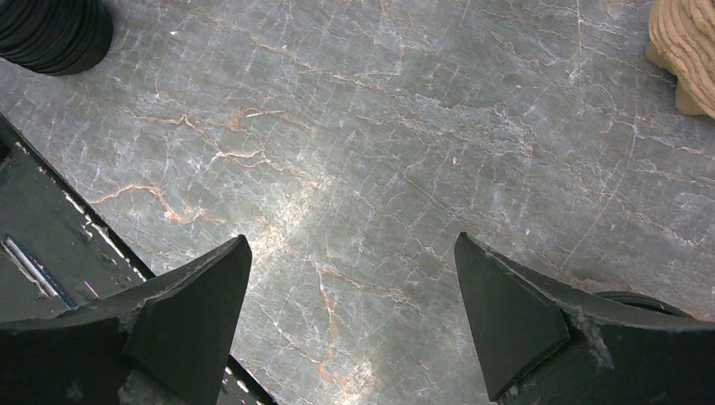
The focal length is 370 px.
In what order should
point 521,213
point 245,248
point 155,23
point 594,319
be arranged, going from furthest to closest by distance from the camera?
1. point 155,23
2. point 521,213
3. point 245,248
4. point 594,319

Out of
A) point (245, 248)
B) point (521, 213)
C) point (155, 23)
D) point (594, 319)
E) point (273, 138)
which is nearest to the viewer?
point (594, 319)

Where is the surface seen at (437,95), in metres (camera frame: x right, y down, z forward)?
(0.063, -0.084, 0.282)

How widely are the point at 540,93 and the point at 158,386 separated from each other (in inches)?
11.48

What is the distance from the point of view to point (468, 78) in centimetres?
28.0

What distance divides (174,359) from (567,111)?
0.289m

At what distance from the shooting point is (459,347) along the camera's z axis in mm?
258

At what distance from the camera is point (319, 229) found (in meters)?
0.282

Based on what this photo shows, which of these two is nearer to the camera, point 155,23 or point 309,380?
point 309,380

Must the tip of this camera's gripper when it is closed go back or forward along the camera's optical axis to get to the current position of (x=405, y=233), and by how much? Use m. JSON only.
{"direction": "forward", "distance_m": 0.123}

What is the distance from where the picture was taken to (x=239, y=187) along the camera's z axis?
0.295m

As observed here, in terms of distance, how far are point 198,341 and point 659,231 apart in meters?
0.295

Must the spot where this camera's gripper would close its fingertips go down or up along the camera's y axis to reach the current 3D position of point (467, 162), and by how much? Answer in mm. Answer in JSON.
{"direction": "up", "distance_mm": 48}

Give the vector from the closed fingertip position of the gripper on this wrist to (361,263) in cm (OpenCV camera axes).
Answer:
(0.6, 2.8, 12.5)

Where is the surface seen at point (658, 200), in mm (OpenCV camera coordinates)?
(211, -2, 252)

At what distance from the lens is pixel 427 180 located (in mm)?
275

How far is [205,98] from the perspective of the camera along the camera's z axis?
30.9cm

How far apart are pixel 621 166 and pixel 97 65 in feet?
1.448

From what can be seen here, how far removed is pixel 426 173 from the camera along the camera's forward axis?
0.276 meters

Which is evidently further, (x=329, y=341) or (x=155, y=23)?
(x=155, y=23)

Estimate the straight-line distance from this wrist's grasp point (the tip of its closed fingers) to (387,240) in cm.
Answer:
12.7

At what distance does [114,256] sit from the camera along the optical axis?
30.3 cm

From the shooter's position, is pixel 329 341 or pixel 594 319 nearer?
pixel 594 319

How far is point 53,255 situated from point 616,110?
18.26 inches

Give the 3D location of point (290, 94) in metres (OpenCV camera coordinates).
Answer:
(-0.053, -0.089, 0.298)

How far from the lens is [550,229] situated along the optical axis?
10.20 inches

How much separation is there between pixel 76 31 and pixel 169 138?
0.110m
